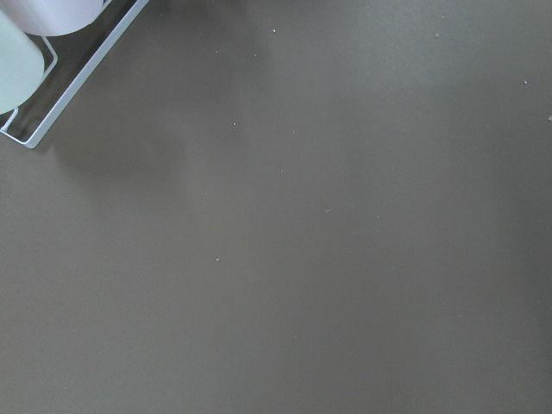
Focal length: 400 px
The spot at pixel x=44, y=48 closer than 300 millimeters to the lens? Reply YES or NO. NO
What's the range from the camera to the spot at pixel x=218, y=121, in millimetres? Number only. 398
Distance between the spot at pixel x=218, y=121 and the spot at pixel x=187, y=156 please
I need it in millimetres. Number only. 47
